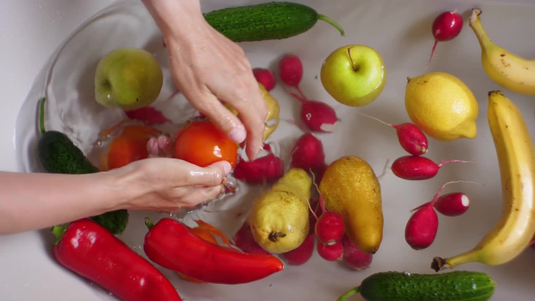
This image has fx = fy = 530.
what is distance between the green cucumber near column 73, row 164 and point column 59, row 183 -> 104 millimetres
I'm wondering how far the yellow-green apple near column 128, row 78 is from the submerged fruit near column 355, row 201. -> 281 millimetres
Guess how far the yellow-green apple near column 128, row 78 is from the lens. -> 579 millimetres
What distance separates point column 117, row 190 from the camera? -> 472 millimetres
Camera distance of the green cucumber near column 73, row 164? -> 558 millimetres
